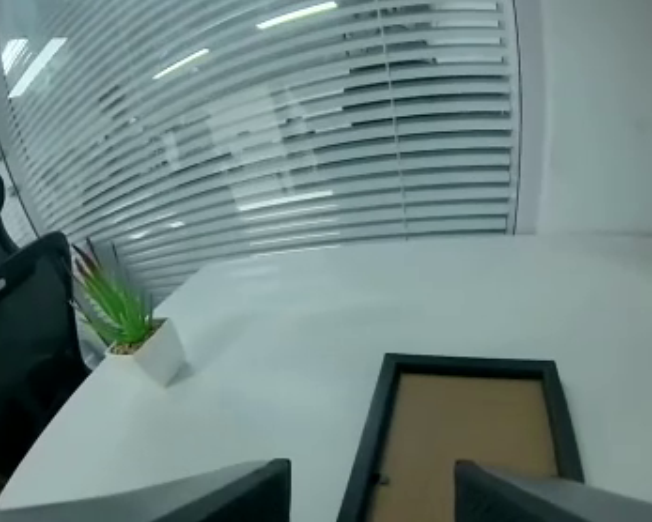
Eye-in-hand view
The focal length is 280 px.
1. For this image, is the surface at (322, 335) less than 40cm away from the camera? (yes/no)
Yes.
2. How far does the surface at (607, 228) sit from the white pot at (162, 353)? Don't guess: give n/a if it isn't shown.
Close to 57.9cm.
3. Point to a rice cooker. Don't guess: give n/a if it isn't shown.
n/a
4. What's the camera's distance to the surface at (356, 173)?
I'd estimate 40.0cm.
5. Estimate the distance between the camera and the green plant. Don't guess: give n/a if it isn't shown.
I'd say 21.0cm.
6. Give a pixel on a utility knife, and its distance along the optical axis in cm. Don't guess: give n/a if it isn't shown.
n/a
